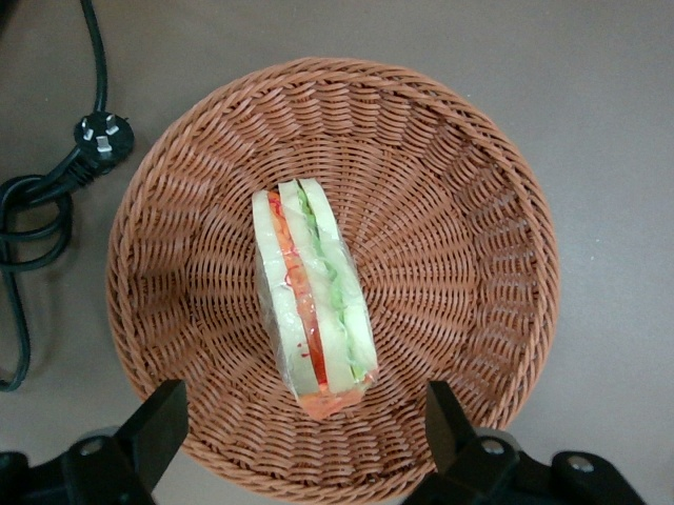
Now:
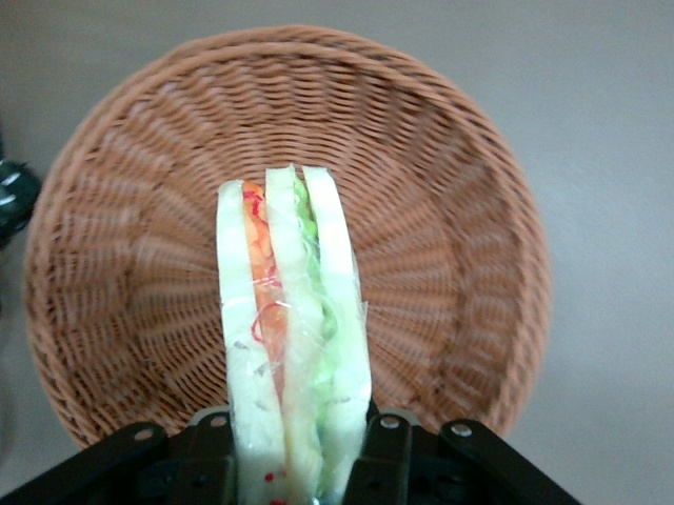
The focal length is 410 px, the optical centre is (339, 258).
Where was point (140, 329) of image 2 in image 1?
[191, 288]
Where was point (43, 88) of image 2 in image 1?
[155, 54]
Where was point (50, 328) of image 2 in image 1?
[126, 272]
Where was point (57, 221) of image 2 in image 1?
[153, 182]
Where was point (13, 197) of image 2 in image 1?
[110, 148]
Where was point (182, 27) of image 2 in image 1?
[291, 31]
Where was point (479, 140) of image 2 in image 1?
[529, 205]
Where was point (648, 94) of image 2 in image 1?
out of view
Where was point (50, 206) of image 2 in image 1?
[151, 169]
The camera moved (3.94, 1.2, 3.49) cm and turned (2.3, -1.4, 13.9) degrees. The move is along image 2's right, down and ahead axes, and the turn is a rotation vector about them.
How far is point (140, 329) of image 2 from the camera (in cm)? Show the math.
Same point in image 1: (191, 288)
Lens distortion: small
Without the rotation = (191, 288) rotated by (-2.3, 1.4, -13.9) degrees = (215, 338)
Disparity in x = 215 − 140 = 75 px
Pixels from centre = 215 − 339 = -124 px
Depth = (focal length × move right − pixels from centre × move ahead) / disparity = (410 × 3.94 − (-124) × 3.49) / 75 = (1615.4 − (-432.76)) / 75 = 2048.16 / 75 = 27.3 cm
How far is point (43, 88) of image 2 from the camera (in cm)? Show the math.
Same point in image 1: (155, 54)
Lens distortion: small
Without the rotation = (155, 54) rotated by (-2.3, 1.4, -13.9) degrees = (129, 123)
Disparity in x = 129 − 43 = 86 px
Pixels from centre = 129 − 339 = -210 px
Depth = (focal length × move right − pixels from centre × move ahead) / disparity = (410 × 3.94 − (-210) × 3.49) / 86 = (1615.4 − (-732.9)) / 86 = 2348.3 / 86 = 27.3 cm
